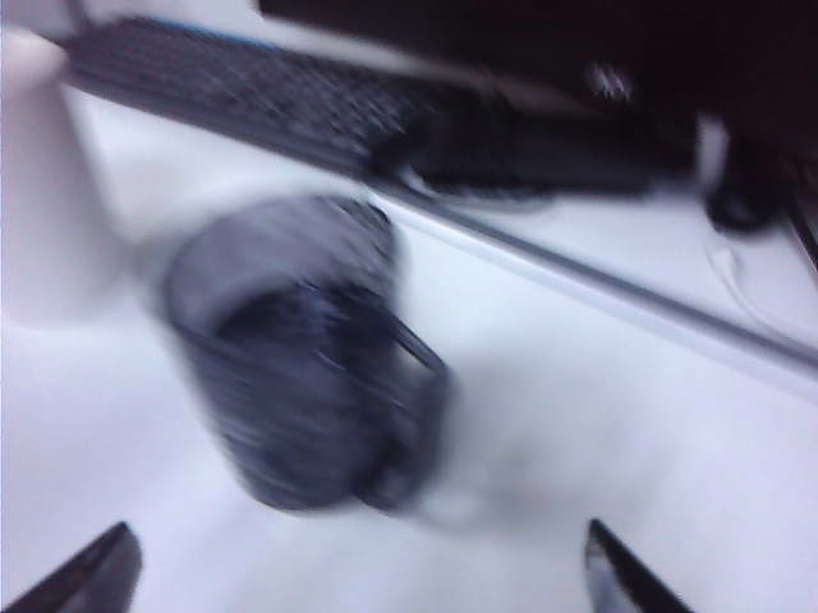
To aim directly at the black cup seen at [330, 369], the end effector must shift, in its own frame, down.
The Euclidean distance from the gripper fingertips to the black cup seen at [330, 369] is 7.7 cm.
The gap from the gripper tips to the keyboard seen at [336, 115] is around 36.4 cm.
